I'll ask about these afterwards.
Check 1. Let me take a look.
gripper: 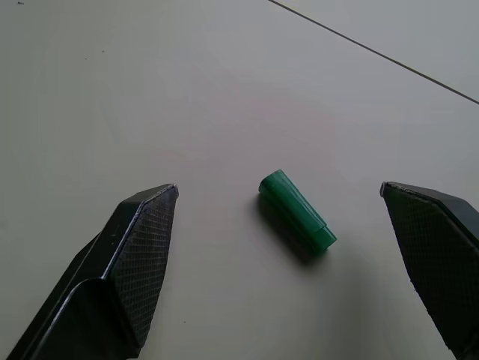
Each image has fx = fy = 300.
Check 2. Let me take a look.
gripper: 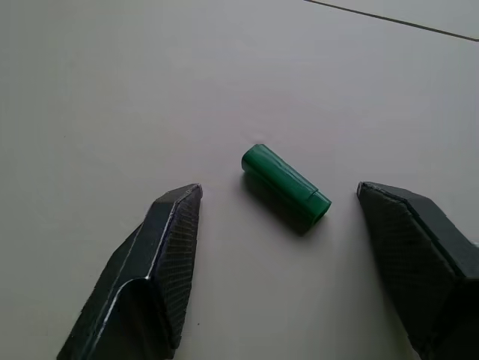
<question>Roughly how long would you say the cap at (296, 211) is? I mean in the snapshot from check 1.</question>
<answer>3cm.</answer>
